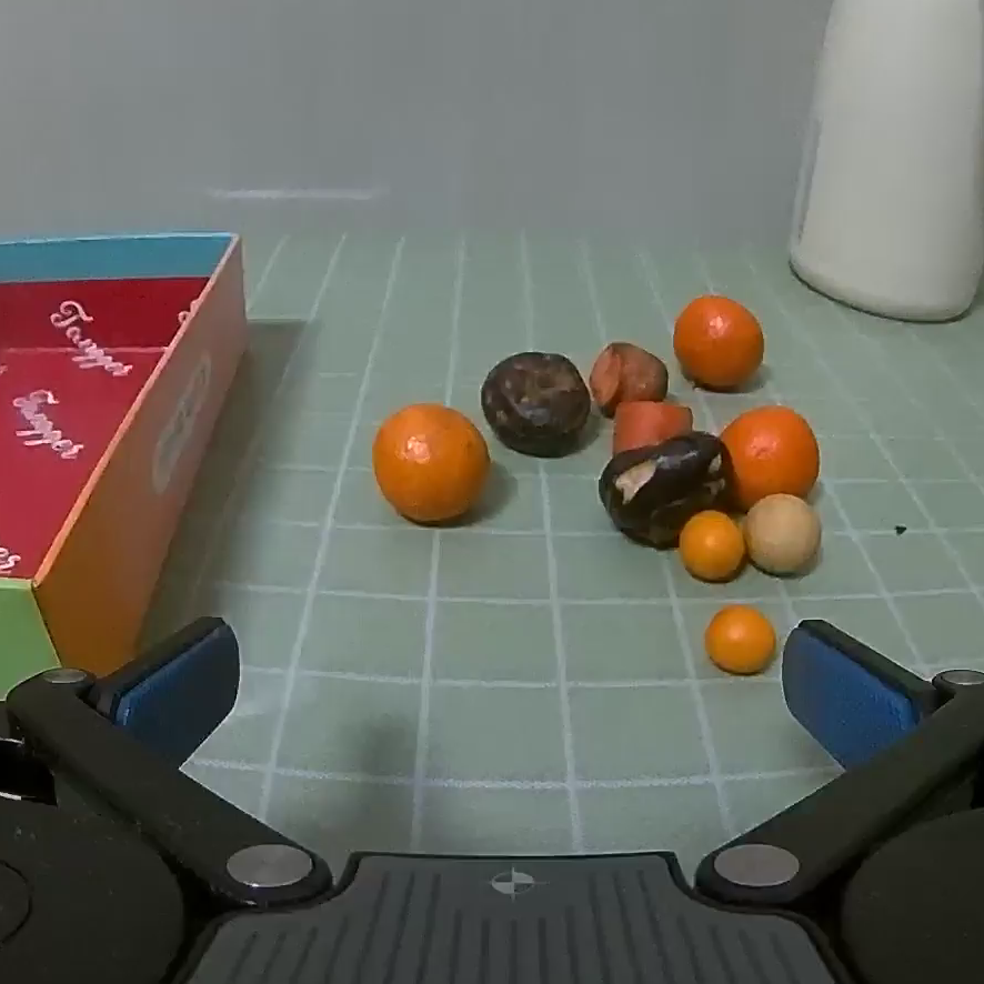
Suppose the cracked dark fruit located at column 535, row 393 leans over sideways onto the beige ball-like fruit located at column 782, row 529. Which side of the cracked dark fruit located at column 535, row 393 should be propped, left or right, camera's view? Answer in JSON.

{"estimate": "right"}

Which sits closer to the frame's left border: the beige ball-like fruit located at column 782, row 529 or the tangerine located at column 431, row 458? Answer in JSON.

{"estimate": "the tangerine"}

